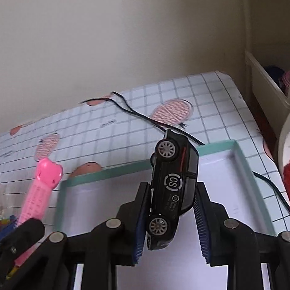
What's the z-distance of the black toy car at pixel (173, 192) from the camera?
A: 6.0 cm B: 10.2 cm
B: 10.2 cm
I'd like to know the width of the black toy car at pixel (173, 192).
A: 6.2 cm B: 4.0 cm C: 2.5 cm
C: 2.5 cm
